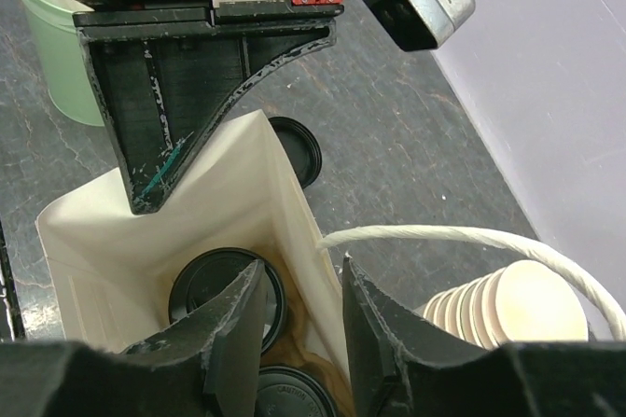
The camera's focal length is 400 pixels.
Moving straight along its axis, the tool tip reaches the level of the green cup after 280mm.
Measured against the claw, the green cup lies left.
